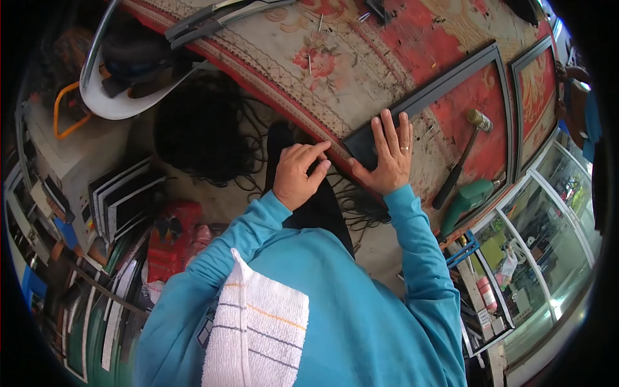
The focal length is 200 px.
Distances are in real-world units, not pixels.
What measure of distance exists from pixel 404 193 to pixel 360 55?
27.3 cm

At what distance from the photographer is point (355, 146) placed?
35.4 centimetres

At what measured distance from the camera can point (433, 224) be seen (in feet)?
1.788

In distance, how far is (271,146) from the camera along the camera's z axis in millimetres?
1018

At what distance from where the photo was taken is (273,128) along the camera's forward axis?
978 millimetres

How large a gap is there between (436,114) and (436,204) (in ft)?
0.848

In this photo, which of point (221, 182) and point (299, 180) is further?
point (221, 182)

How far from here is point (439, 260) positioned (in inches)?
11.59

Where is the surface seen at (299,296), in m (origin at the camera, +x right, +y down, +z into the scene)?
(-0.008, 0.128, 0.203)

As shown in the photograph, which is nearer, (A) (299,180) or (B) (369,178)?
(A) (299,180)

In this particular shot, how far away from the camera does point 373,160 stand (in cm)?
36.1

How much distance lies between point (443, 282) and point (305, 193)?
1.016ft

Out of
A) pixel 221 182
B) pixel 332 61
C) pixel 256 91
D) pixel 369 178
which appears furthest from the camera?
pixel 221 182

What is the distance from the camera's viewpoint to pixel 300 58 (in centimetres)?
27.1

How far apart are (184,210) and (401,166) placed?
144.0 centimetres

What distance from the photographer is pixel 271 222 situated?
34.4 cm

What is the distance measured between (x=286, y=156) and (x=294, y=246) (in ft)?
0.615

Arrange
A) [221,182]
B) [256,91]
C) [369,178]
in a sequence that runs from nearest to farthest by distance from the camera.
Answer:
1. [256,91]
2. [369,178]
3. [221,182]

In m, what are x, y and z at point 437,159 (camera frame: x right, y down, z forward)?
(0.317, -0.064, 0.400)

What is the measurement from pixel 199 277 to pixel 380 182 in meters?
0.370

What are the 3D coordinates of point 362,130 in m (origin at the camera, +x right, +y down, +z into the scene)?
(0.103, -0.100, 0.341)

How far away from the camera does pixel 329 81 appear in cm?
29.7
